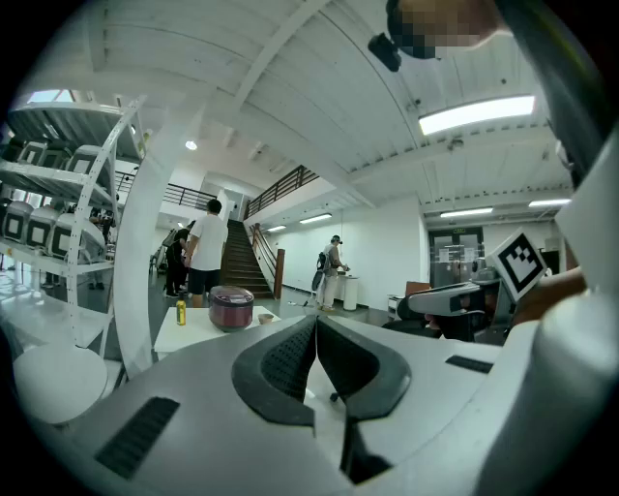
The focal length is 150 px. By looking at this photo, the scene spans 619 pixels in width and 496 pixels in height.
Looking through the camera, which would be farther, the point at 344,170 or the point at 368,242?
the point at 368,242

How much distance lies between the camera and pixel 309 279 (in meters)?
4.579

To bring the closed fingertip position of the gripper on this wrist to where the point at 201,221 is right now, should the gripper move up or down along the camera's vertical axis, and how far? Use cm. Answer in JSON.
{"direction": "up", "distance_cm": 37.1}

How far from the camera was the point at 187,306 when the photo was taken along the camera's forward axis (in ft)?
6.337

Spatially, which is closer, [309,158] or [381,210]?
[309,158]

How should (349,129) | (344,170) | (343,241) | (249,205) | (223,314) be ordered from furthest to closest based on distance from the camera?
(249,205)
(343,241)
(344,170)
(349,129)
(223,314)

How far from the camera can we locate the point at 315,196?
9.955 feet

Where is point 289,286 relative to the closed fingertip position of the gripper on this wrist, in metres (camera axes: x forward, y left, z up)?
(5.133, 0.869, -1.424)

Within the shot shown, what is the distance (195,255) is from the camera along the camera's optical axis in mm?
1552

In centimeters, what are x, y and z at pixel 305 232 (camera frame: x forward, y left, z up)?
(506.6, 27.3, 46.9)

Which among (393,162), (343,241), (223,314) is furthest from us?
(343,241)

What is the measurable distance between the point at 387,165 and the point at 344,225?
212.6cm

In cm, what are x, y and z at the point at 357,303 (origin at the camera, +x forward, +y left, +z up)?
(329.7, -106.9, -138.3)

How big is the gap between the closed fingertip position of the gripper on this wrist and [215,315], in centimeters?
85.0

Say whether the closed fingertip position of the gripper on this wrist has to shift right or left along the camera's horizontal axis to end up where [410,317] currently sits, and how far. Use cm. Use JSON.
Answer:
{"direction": "right", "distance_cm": 47.7}

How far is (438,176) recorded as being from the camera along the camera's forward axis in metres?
2.024

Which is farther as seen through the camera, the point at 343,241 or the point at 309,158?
the point at 343,241

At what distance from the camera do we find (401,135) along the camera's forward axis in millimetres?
1456

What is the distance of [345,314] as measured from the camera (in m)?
2.732

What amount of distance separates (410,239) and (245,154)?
8.301 metres

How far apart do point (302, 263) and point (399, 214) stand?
10.886 feet

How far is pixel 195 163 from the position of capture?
5263 millimetres

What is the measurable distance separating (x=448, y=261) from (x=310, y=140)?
17.349ft

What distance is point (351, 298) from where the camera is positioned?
302.4 cm

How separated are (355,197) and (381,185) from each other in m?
0.744

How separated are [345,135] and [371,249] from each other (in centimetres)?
243.7

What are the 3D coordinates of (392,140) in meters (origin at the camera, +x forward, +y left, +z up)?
(1.590, -1.082, 1.442)
